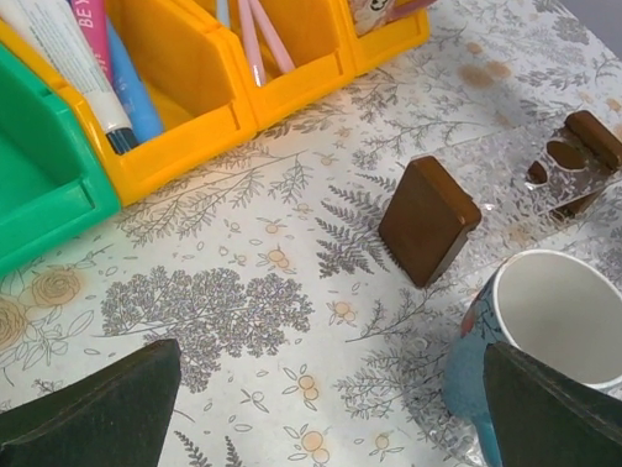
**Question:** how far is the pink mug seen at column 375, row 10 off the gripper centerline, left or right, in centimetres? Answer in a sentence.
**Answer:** Relative to the jaws, the side-to-side position of the pink mug seen at column 375, row 10 is 3.3 cm to the right.

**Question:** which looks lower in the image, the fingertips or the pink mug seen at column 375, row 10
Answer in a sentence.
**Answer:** In the image, the fingertips appear lower than the pink mug seen at column 375, row 10.

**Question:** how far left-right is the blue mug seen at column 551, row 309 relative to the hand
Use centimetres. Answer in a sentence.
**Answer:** To be in line with the blue mug seen at column 551, row 309, the fingertips should slide 12.5 cm to the right.

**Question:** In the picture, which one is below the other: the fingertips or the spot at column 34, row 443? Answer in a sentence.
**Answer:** The spot at column 34, row 443 appears below the fingertips in the picture.

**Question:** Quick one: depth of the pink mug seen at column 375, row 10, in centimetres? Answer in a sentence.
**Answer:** The depth at the pink mug seen at column 375, row 10 is 47.0 cm.

